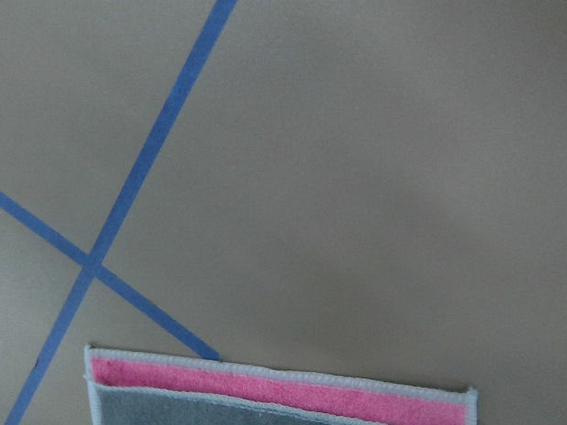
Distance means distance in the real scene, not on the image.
- the spot at column 346, row 37 → the spot at column 279, row 280 length: 13.6 cm
- the spot at column 383, row 299 → the spot at column 560, row 129 length: 12.1 cm
- the spot at column 42, row 341 → the spot at column 46, row 284 length: 4.3 cm
